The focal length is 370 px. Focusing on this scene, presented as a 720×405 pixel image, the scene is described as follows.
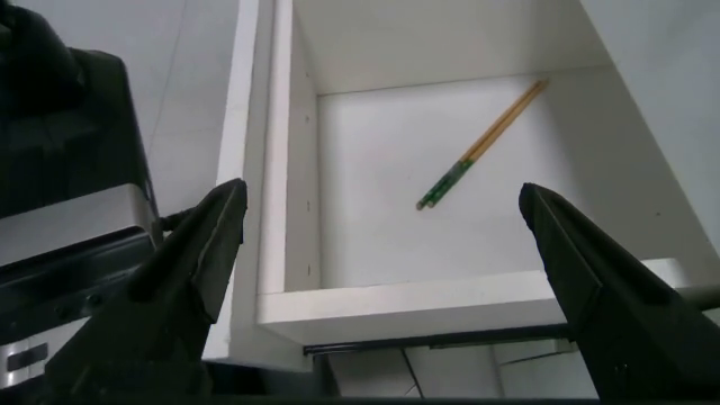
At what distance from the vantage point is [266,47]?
1.013 ft

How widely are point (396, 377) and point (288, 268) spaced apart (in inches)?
11.63

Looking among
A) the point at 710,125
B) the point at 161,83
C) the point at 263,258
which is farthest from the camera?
the point at 161,83

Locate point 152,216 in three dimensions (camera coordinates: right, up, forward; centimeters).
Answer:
(-20.0, -1.6, 35.9)

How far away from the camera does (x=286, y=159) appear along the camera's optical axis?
27.8 cm

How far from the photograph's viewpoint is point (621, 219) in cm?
37.0

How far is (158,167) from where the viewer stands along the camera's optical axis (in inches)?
38.01

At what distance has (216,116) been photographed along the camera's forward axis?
3.333ft

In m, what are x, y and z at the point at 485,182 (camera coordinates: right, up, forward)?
(0.141, 0.019, 0.404)

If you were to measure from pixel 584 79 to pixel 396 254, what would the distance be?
331 millimetres

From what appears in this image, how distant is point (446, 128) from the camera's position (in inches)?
17.32

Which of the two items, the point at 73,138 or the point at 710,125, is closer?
the point at 710,125

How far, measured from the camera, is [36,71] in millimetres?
359

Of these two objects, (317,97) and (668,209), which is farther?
(317,97)

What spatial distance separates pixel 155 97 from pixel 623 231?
116.0cm

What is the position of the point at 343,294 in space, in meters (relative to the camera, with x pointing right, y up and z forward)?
(-0.008, -0.059, 0.230)

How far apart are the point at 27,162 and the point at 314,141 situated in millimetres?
286

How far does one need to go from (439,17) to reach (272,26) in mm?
180

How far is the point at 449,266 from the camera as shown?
36.5 centimetres

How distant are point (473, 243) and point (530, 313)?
130mm

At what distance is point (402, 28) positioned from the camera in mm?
404

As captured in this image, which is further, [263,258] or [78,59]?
[78,59]

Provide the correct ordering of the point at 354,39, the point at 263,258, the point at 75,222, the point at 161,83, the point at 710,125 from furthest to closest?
the point at 161,83, the point at 354,39, the point at 75,222, the point at 263,258, the point at 710,125
